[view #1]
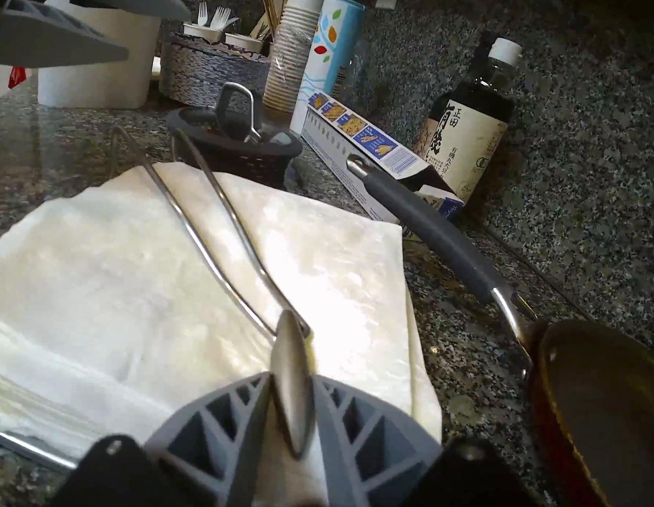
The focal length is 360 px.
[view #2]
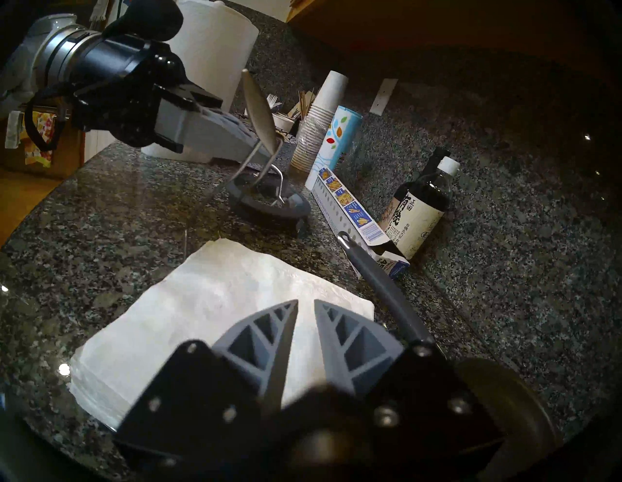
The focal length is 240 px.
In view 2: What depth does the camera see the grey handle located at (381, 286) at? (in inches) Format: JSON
{"answer_in": 9.7}
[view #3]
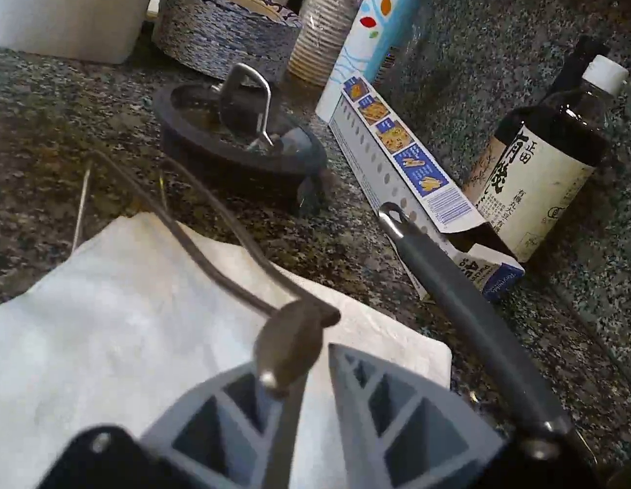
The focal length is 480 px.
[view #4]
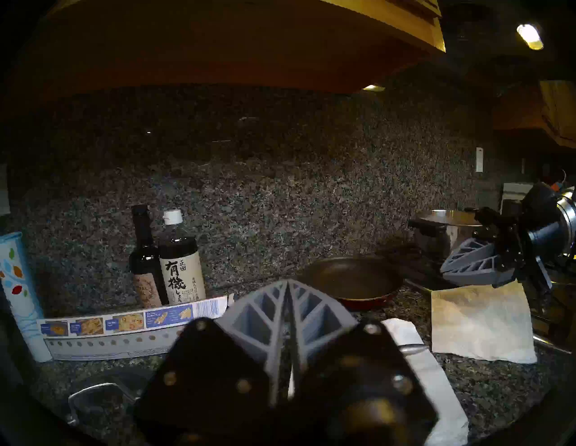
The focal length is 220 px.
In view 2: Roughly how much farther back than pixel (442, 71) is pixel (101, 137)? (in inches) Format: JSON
{"answer_in": 29.4}
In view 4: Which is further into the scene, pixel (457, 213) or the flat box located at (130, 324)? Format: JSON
{"answer": "pixel (457, 213)"}
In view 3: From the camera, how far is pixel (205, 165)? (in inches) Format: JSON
{"answer_in": 13.8}
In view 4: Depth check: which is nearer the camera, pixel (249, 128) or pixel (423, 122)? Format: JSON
{"answer": "pixel (249, 128)"}
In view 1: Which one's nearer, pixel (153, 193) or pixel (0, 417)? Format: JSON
{"answer": "pixel (0, 417)"}
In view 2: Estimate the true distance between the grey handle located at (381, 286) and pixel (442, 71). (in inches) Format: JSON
{"answer_in": 21.4}
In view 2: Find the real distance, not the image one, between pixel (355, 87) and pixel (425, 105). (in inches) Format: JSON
{"answer_in": 15.2}
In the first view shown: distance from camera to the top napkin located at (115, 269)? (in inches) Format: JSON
{"answer_in": 5.0}
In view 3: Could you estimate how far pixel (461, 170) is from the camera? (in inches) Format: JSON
{"answer_in": 24.0}
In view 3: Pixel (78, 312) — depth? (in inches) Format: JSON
{"answer_in": 6.5}
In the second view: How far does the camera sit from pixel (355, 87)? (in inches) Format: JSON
{"answer_in": 31.7}
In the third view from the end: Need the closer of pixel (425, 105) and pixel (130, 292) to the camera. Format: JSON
{"answer": "pixel (130, 292)"}
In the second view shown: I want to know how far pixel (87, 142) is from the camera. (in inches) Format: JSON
{"answer_in": 47.5}
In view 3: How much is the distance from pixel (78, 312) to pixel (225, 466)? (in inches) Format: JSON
{"answer_in": 4.1}
